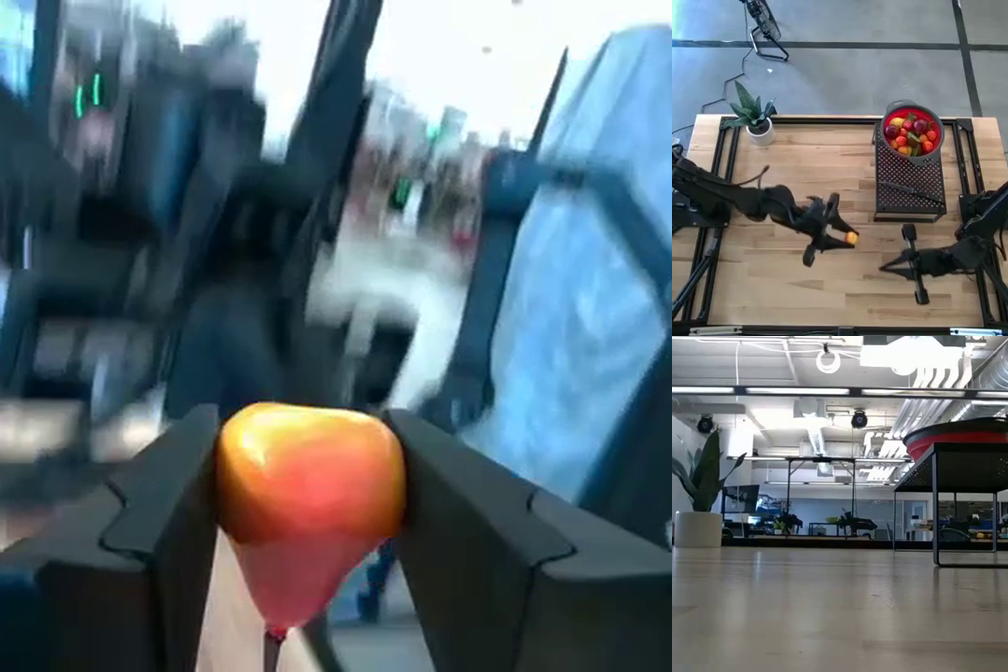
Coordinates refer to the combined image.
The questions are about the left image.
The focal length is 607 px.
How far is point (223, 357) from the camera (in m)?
0.229
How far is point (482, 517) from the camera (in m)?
0.068
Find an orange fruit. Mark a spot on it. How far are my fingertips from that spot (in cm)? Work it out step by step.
Where the fingertips would meet: at (302, 447), depth ≈ 11.0 cm
Orange fruit: at (310, 495), depth ≈ 8.5 cm
Ahead = object depth - fingertip depth = 8.5 - 11.0 = -2.5 cm
Right of the fingertips ≈ -0.1 cm
Down from the fingertips ≈ 0.2 cm
Distance = √(ahead² + right² + down²) = √((-2.5)² + (-0.1)² + 0.2²) = 2.5 cm
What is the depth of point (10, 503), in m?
0.566
